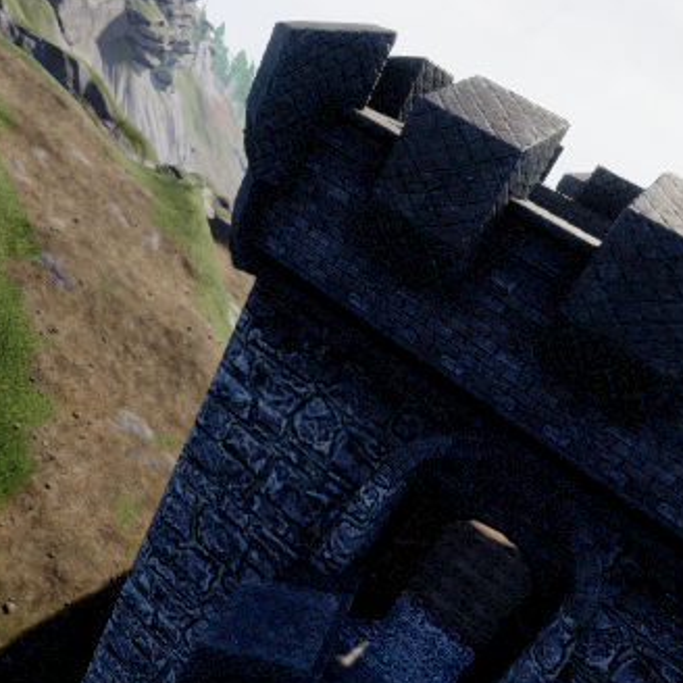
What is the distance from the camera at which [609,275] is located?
681 cm

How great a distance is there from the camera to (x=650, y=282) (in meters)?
6.63

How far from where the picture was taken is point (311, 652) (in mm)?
7190

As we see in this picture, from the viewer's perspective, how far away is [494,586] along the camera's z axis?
529 inches

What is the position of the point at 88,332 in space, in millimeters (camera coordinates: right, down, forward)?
(-12020, -380, 31788)

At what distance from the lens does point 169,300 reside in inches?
1458

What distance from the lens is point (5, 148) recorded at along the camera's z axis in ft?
125

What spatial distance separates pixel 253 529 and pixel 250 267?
169 inches

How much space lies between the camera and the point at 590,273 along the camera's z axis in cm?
690

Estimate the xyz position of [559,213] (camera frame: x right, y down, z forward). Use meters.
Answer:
(5.45, -3.17, 17.01)

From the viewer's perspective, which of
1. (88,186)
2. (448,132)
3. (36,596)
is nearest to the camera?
(448,132)

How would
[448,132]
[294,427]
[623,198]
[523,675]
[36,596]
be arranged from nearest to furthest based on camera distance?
[448,132]
[523,675]
[294,427]
[623,198]
[36,596]

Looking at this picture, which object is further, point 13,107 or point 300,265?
point 13,107

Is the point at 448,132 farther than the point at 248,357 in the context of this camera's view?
No

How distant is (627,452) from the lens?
7.38 metres

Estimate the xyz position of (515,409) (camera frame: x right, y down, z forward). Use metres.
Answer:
(2.08, 0.82, 7.94)

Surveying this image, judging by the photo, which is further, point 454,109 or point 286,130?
point 286,130

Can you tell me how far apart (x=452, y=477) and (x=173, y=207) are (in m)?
38.5

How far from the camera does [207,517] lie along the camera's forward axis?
441 inches

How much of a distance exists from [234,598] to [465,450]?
11.5ft

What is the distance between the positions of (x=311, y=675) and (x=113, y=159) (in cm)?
4344

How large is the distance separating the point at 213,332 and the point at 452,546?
25845 millimetres

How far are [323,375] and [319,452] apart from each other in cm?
125
